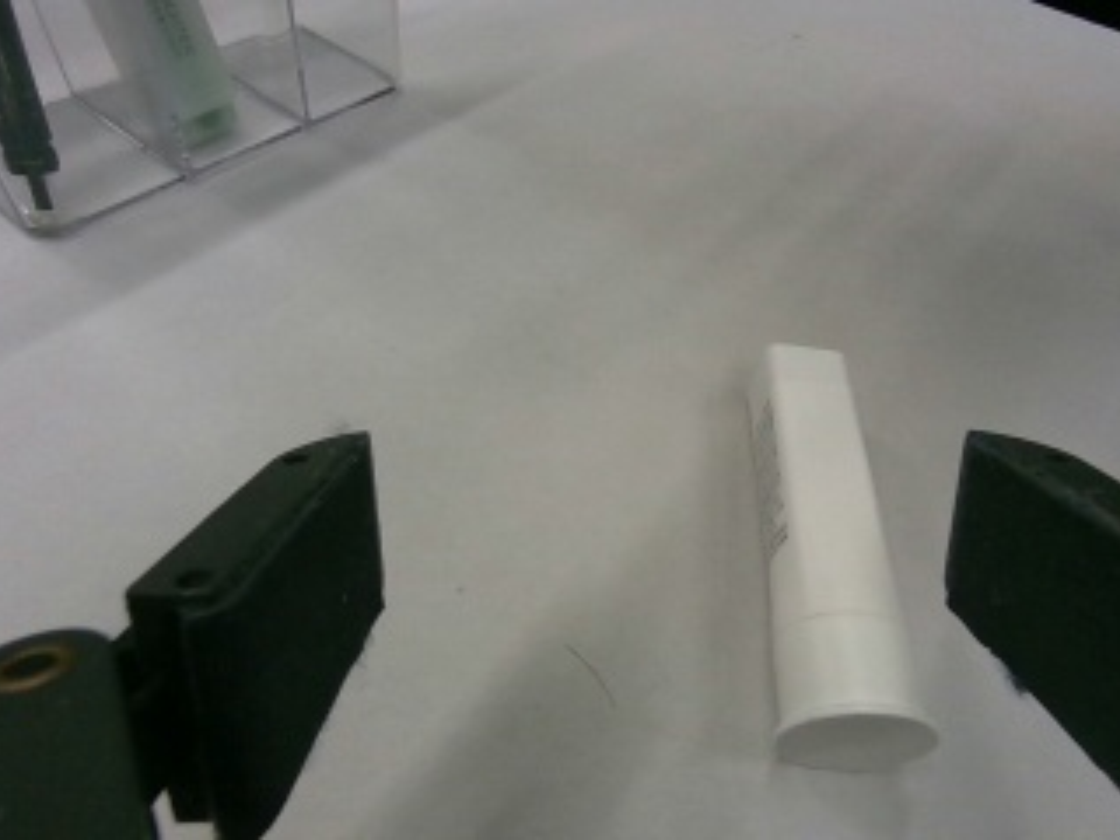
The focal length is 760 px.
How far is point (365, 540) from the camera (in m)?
0.091
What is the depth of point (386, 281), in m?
0.201
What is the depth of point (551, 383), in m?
0.187
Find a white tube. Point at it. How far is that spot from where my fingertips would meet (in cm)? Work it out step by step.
Where the fingertips would meet: at (670, 471), depth ≈ 11.4 cm
White tube: at (855, 726), depth ≈ 12.3 cm
Ahead = object depth - fingertip depth = 12.3 - 11.4 = 0.9 cm
Right of the fingertips ≈ 3.1 cm
Down from the fingertips ≈ 4.2 cm
Straight-line distance = √(ahead² + right² + down²) = √(0.9² + 3.1² + 4.2²) = 5.3 cm
